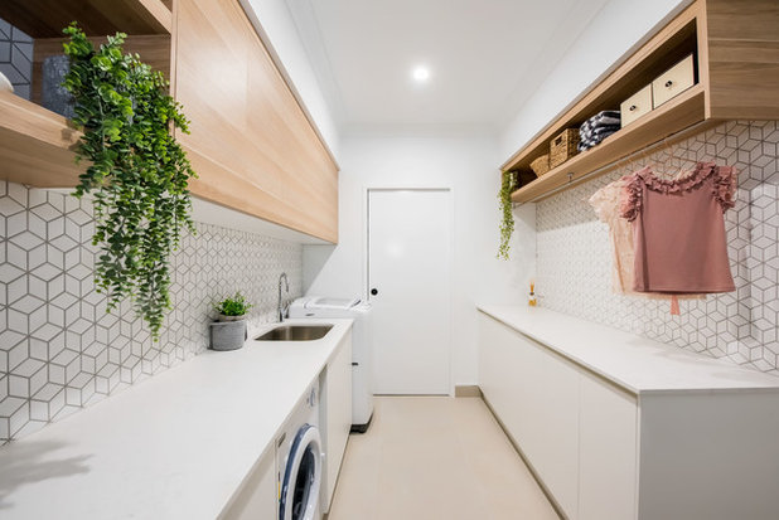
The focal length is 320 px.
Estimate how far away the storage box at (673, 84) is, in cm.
125.1
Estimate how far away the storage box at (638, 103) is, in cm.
145.1
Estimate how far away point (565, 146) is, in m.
2.018
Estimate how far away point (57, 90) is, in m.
0.577
